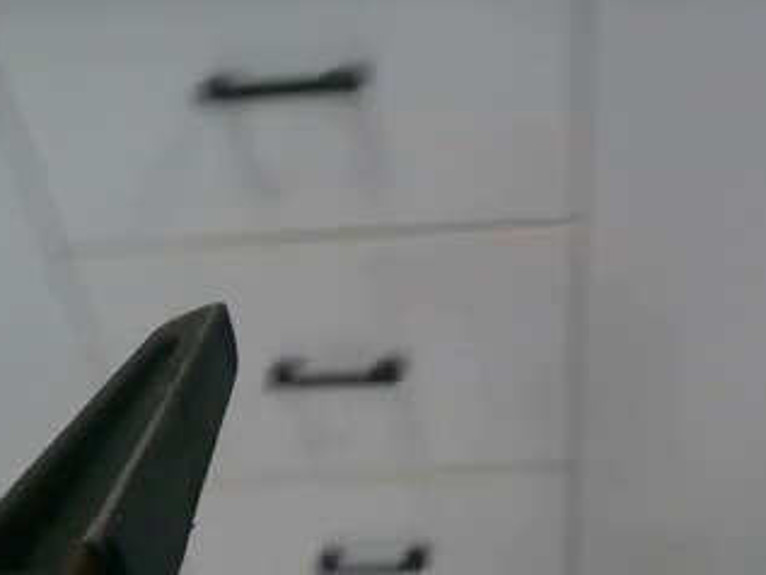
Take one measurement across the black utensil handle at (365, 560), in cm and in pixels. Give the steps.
Actual span ~ 10.5 cm
Edge pixels: (317, 562), (428, 559)
Span in the image = sqrt((428 - 317)**2 + (562 - 559)**2) = 111 px
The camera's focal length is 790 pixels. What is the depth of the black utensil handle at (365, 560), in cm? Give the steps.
Distance from the camera = focal length * actual span / span in the image = 790 * 10.5 / 111 = 74.7 cm
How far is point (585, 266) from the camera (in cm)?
57.9
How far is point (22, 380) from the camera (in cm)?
62.7
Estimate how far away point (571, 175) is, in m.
0.538
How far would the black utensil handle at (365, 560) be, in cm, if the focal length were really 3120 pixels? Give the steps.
Distance from the camera = focal length * actual span / span in the image = 3120 * 10.5 / 111 = 295.1 cm
